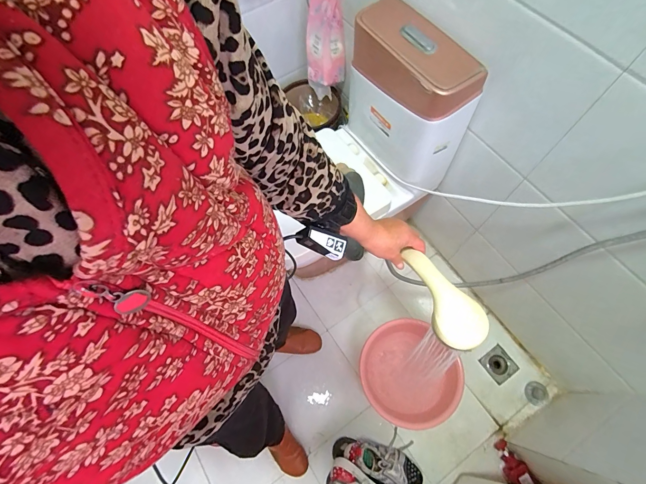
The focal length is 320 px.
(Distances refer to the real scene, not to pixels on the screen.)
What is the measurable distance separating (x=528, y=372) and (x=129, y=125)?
1.444 m

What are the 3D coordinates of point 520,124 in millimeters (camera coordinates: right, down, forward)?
(463, -276, 751)

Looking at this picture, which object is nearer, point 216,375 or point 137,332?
point 137,332

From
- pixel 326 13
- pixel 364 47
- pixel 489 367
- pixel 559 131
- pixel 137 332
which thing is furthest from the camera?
pixel 489 367

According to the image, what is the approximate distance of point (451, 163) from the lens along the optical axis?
98.9cm

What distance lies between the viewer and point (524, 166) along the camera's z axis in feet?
2.592

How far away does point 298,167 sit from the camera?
0.347 metres

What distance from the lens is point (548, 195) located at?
2.470 feet

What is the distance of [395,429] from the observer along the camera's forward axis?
3.625 feet

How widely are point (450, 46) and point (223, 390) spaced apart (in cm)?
83.6

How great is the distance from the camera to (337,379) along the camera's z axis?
1175 millimetres

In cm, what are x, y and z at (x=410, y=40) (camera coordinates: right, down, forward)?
(20.5, -47.5, 75.5)

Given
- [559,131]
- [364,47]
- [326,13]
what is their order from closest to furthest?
[559,131], [364,47], [326,13]

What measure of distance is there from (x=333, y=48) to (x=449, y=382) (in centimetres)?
122.1

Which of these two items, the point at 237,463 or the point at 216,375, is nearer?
the point at 216,375

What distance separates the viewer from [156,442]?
21.3 cm

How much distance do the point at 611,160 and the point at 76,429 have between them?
0.856 meters

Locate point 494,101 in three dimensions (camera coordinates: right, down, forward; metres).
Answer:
(0.416, -0.341, 0.780)

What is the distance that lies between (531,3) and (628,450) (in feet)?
3.160

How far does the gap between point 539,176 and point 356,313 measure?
0.778 meters

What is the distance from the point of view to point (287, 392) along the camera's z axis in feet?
3.833

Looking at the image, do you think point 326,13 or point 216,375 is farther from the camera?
point 326,13

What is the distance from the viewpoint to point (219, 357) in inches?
9.14
